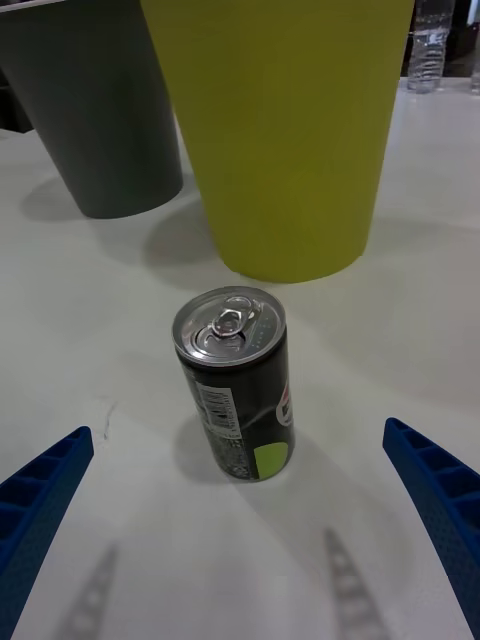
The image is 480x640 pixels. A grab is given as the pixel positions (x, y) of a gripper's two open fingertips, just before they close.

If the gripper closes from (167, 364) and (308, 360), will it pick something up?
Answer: Yes

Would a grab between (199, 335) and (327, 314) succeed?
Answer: No

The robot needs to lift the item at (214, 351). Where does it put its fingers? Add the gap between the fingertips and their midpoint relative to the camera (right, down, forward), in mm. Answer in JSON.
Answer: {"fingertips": [[162, 380], [309, 352]], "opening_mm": 74, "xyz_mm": [0, 22, 194]}

